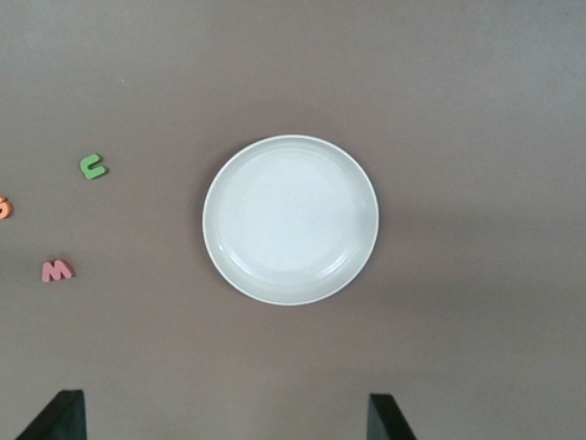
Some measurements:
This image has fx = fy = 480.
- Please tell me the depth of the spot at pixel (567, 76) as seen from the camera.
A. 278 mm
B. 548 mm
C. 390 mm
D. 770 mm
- B
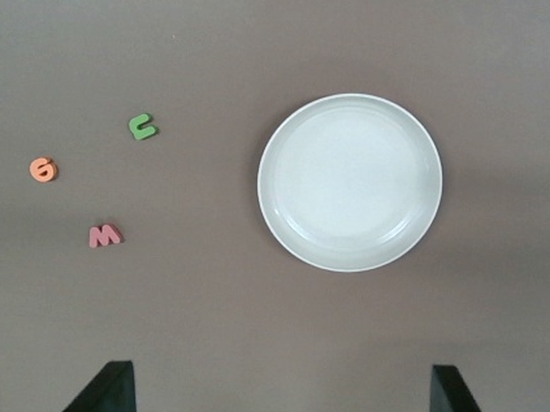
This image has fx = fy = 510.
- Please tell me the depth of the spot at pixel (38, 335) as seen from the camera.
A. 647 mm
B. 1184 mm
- A
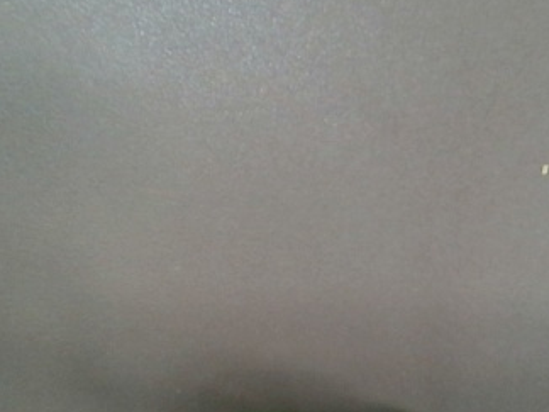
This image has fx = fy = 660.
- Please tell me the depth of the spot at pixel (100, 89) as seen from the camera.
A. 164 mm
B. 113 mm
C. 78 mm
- A
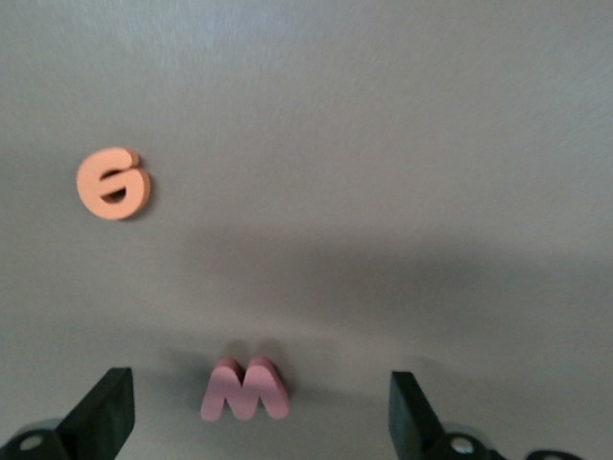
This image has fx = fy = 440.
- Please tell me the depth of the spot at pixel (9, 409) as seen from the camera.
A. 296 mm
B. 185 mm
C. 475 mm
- B
